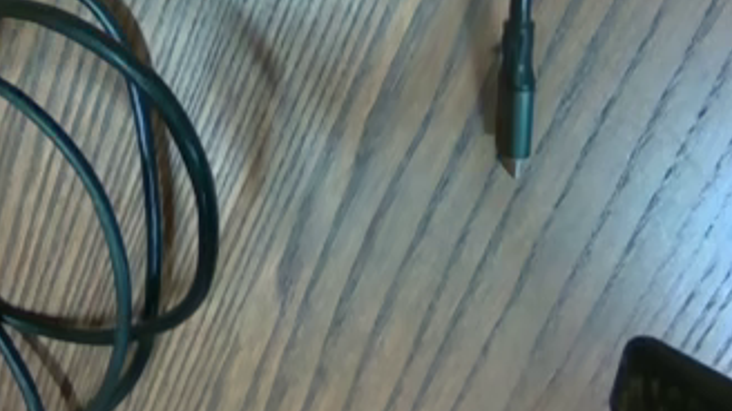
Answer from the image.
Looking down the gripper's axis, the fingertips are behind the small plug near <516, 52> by 0.10 metres.
